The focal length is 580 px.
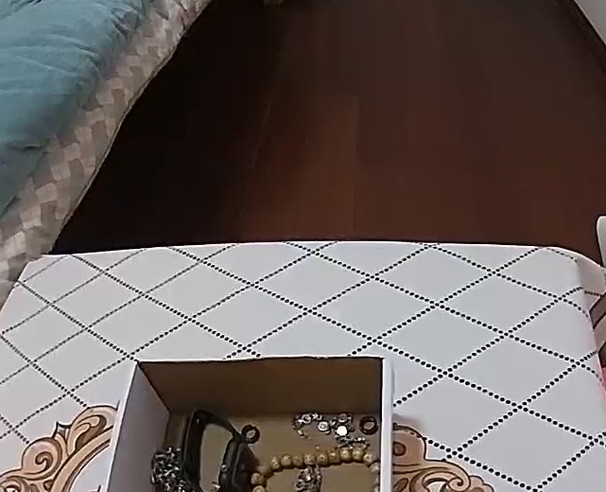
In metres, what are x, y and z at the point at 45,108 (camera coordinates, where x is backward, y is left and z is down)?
(-0.664, 0.323, -0.179)

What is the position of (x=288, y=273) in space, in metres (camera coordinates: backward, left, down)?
(-0.517, 0.012, 0.024)

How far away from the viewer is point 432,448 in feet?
1.249

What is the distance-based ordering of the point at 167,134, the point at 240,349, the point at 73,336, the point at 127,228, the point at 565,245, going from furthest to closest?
the point at 167,134 > the point at 127,228 > the point at 565,245 > the point at 73,336 > the point at 240,349

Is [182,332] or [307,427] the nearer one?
[307,427]

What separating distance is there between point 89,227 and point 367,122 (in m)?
0.723

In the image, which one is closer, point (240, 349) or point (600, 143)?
point (240, 349)

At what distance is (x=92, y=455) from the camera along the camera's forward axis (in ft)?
1.372

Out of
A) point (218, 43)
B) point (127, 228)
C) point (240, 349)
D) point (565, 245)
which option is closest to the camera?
point (240, 349)

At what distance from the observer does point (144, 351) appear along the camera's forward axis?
1.578 feet

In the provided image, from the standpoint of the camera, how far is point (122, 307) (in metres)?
0.521

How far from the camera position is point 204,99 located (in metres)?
1.655

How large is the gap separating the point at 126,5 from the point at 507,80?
3.609 ft

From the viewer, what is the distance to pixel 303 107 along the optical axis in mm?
1550

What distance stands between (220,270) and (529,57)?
149.3 centimetres

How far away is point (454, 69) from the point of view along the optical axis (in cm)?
162.5

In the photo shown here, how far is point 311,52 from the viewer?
178.9cm

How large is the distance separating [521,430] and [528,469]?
0.032 meters

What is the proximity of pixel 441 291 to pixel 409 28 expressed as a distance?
1597 mm

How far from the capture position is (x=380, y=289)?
1.606 feet

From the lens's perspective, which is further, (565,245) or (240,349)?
(565,245)

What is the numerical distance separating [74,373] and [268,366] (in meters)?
0.210

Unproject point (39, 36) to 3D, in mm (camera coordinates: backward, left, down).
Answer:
(-715, 373, -298)
